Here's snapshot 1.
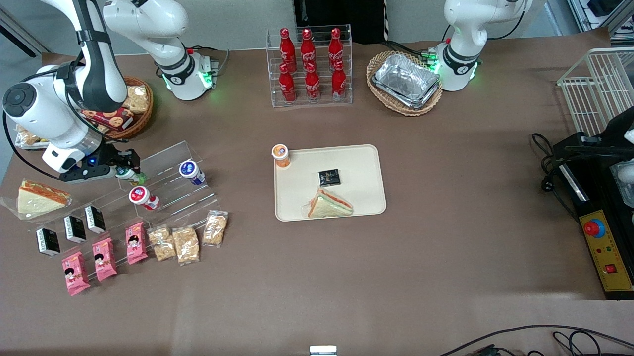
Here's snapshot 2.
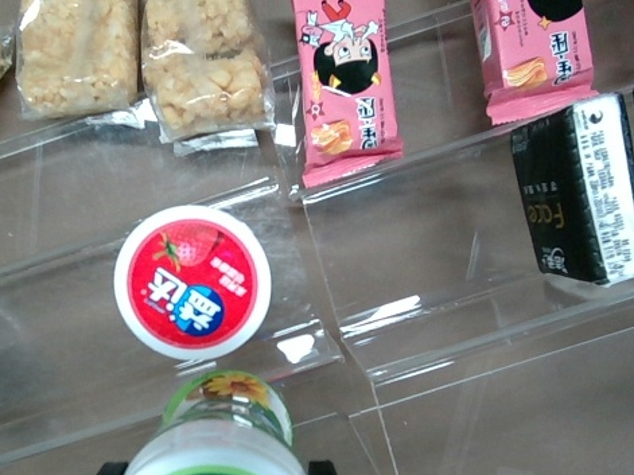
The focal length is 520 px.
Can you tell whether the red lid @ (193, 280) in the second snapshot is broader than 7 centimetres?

no

